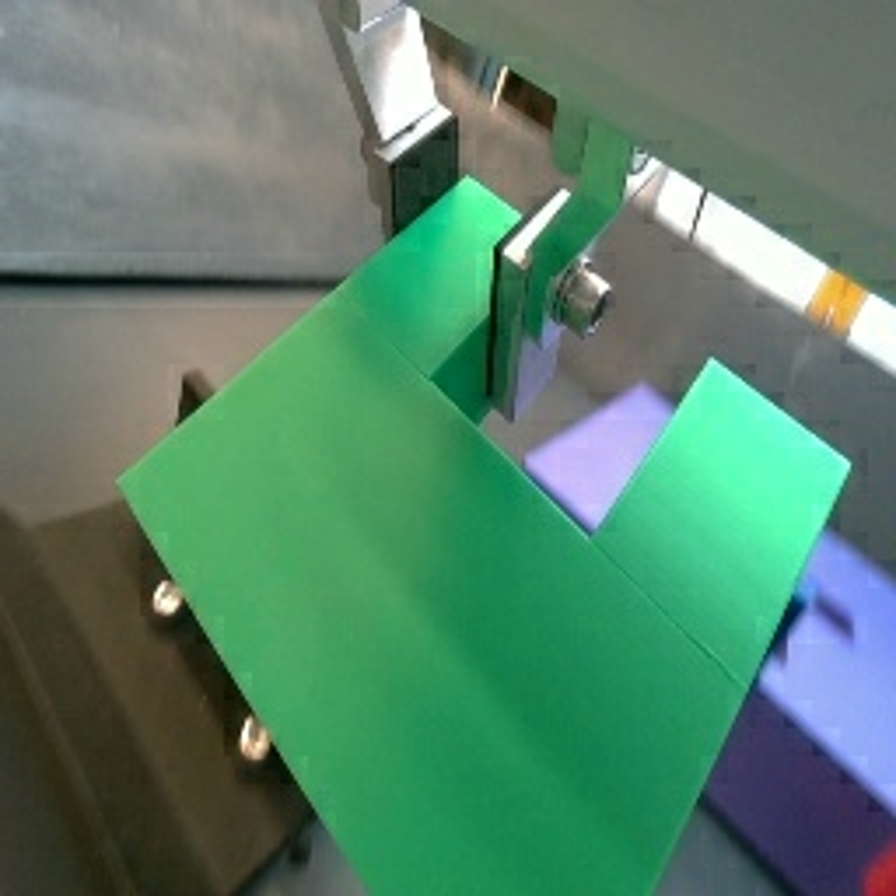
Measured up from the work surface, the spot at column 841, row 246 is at 15.7 cm.
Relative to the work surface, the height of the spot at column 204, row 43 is 10.4 cm.
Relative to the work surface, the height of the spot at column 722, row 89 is 16.3 cm.
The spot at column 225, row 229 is 2.7 cm above the work surface.
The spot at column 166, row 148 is 5.5 cm above the work surface.
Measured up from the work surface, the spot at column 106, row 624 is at 0.0 cm.
